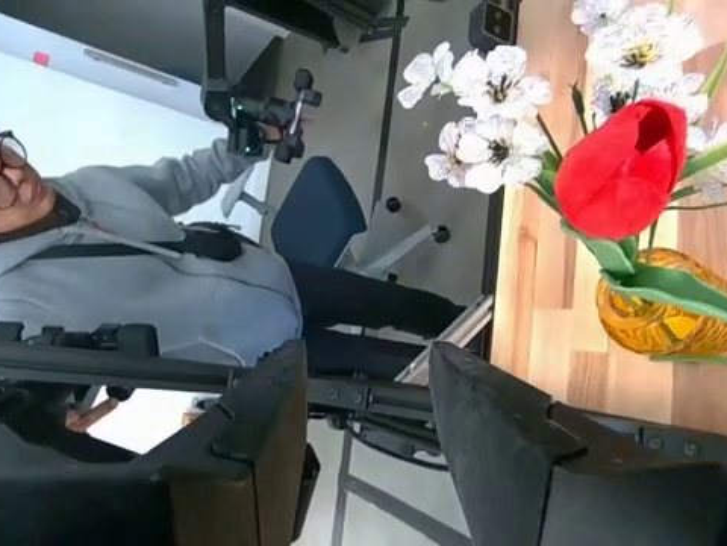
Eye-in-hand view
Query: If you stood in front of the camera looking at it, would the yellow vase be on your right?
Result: no
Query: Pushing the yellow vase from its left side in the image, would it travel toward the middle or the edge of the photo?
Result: the edge
